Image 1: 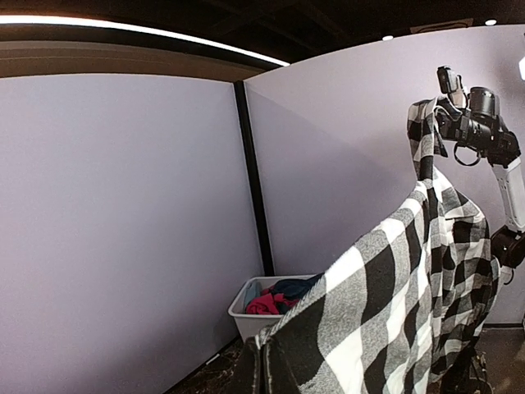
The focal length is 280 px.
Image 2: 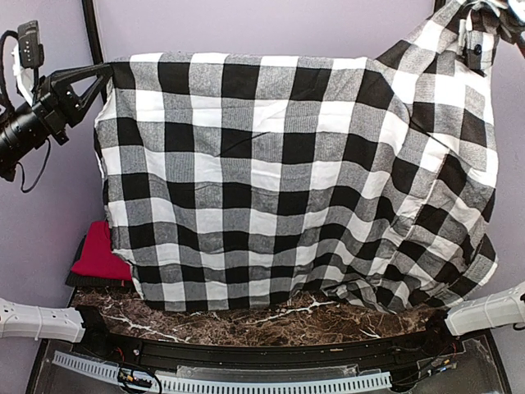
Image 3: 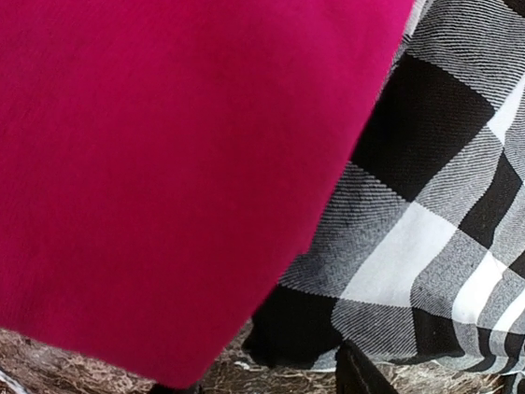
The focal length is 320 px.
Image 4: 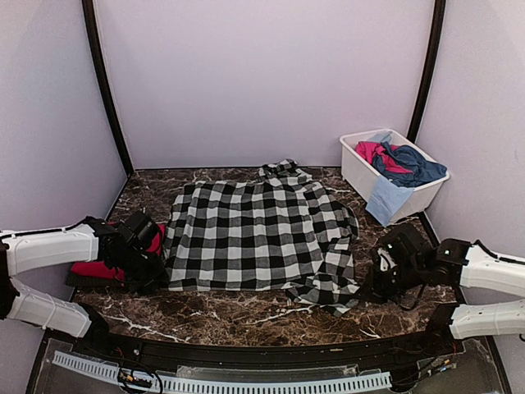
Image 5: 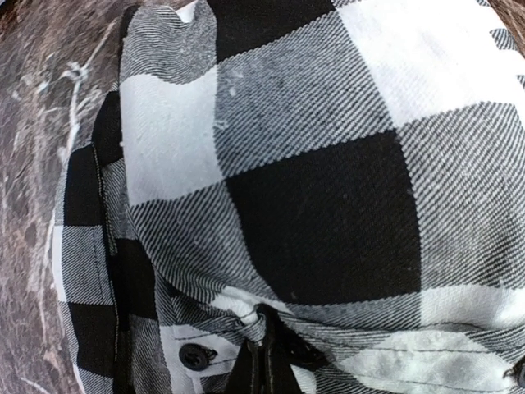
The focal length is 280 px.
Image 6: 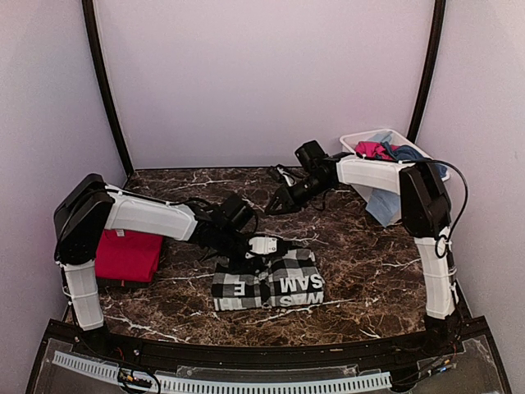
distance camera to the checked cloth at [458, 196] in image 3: 10.2 centimetres
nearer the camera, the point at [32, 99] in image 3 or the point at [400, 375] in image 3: the point at [32, 99] in image 3
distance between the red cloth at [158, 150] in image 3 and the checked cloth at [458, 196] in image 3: 10.6 centimetres
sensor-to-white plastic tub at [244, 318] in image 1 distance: 82.4 centimetres
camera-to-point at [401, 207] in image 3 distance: 9.4 centimetres
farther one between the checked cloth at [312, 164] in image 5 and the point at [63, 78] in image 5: the point at [63, 78] in image 5
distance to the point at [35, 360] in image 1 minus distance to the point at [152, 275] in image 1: -29.7 centimetres
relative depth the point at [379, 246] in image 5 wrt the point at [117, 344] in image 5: -3.8 centimetres
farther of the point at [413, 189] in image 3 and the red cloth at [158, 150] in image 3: the point at [413, 189] in image 3
